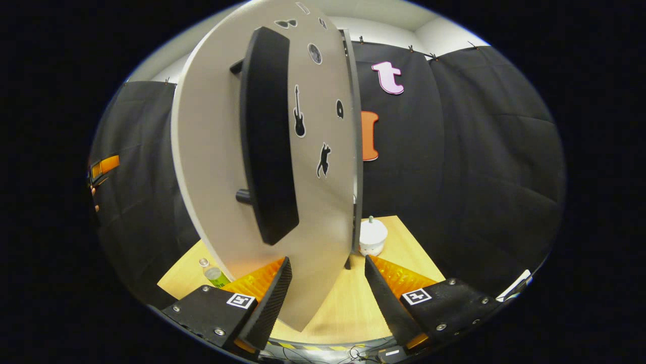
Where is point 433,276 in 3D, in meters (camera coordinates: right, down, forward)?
(0.119, 0.112, 0.118)

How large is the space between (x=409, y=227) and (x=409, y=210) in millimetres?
48

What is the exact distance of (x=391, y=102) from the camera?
231mm

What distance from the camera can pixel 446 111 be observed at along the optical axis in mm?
215

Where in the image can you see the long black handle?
[268,136]

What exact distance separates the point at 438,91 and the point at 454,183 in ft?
0.710

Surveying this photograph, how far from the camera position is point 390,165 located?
265 millimetres

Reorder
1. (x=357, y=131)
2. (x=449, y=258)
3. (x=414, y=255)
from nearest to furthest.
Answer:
(x=357, y=131) → (x=414, y=255) → (x=449, y=258)

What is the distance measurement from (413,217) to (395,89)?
28.8 cm

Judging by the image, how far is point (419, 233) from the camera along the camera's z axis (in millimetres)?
305

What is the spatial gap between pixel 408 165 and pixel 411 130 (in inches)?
2.84

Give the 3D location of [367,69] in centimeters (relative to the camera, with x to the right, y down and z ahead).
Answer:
(7.9, -23.9, 21.0)

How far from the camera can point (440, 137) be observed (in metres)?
0.242

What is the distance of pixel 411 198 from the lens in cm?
28.2

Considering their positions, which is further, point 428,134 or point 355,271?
point 428,134

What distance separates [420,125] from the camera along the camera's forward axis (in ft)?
0.785

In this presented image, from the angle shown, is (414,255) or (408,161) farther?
(408,161)

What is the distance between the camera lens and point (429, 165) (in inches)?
10.22
